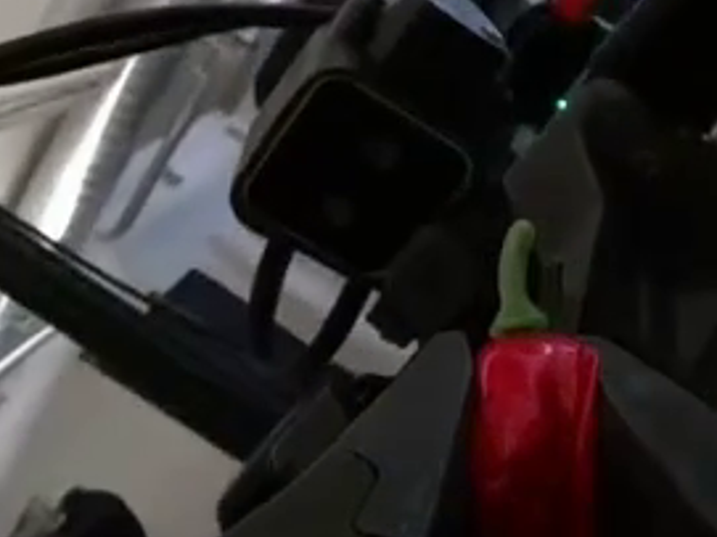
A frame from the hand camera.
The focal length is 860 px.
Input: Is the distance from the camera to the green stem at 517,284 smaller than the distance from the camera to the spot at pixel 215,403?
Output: Yes.
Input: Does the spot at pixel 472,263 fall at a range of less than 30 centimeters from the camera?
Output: Yes.
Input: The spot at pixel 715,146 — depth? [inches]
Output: That's 6.3 inches.
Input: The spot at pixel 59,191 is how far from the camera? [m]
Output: The depth is 4.866 meters.
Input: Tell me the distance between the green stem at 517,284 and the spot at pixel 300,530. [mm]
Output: 70 millimeters
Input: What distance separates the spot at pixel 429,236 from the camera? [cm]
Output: Looks like 20.0 centimeters.
